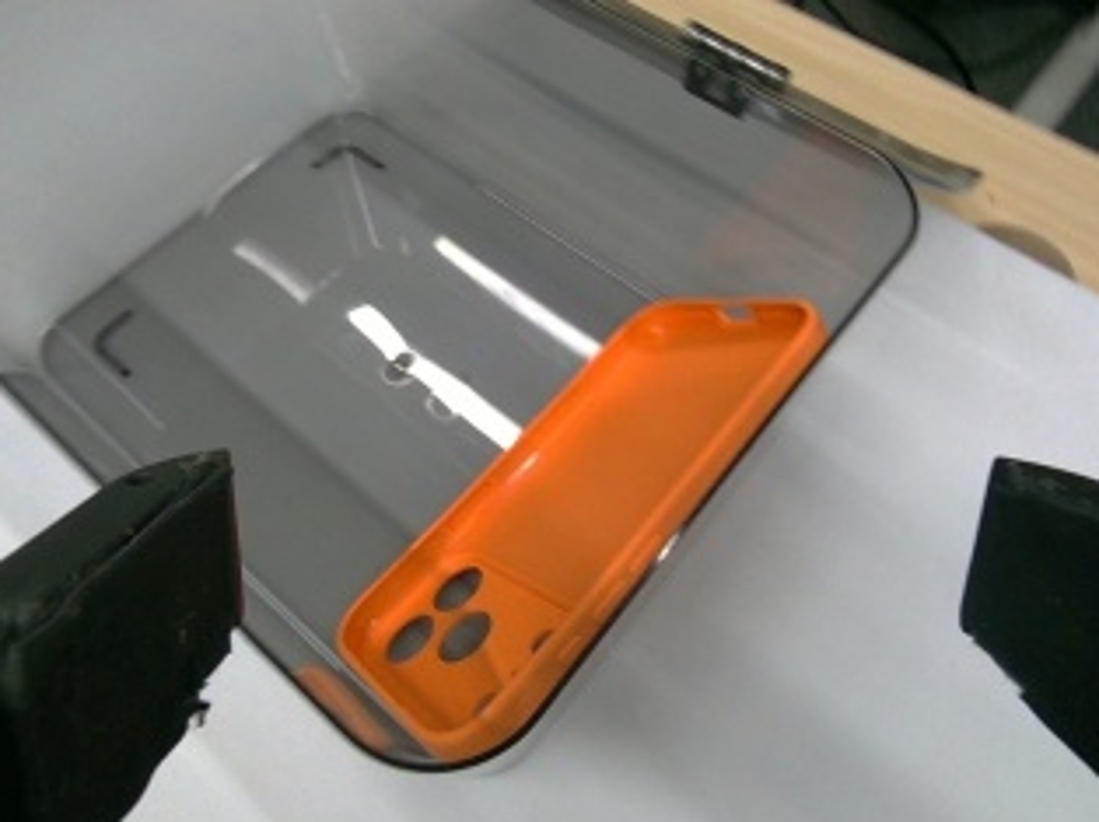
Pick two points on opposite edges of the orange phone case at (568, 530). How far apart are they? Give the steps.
Physical span ≈ 15.5 cm
Edge pixels: (394, 712), (786, 303)
Apparent span = sqrt((786 - 394)^2 + (712 - 303)^2) = 567 px
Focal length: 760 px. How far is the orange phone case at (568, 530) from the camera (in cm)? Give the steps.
Depth = focal length * physical span / apparent span = 760 * 15.5 / 567 = 20.8 cm
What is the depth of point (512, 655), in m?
0.19
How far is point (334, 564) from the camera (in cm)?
23.6
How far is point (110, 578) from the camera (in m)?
0.06
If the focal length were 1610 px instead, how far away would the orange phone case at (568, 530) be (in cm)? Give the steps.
Depth = focal length * physical span / apparent span = 1610 * 15.5 / 567 = 44.0 cm
